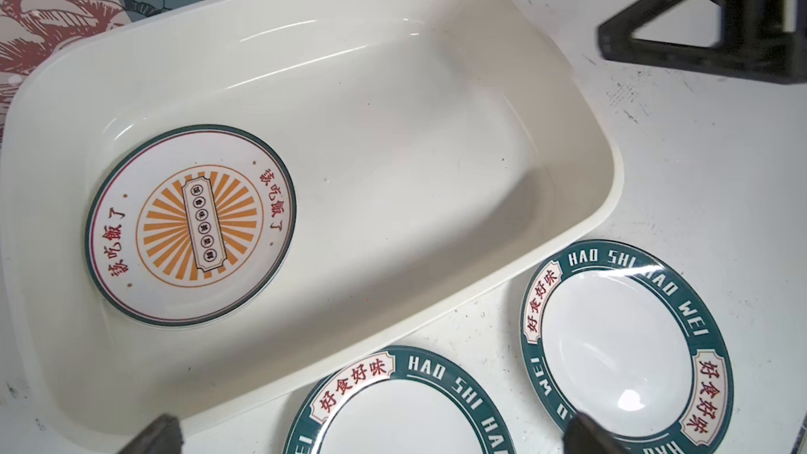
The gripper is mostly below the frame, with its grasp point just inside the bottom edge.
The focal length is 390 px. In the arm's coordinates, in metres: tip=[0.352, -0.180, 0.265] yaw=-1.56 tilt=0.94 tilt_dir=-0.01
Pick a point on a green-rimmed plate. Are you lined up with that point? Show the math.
Green-rimmed plate: pixel (622, 345)
Spot straight below the gripper: (358, 426)
Offset right in the image ≈ 0.236 m
Offset up in the image ≈ 0.057 m
Image right, in the arm's axes = (cos(yaw), sin(yaw)) = (cos(-1.56), sin(-1.56)) = (0.011, -1.000)
Image up, in the arm's axes = (-sin(yaw), cos(yaw)) = (1.000, 0.011)
Move = offset right · image right + offset up · image up = 0.236 · (0.011, -1.000) + 0.057 · (1.000, 0.011) = (0.060, -0.235) m
New position = tip + move = (0.352, -0.180) + (0.060, -0.235) = (0.412, -0.415) m
Length of the move = √(0.060² + (-0.235)²) = 0.243 m
Lined up (within 0.02 m)? 0.243 ≥ 0.02, so no
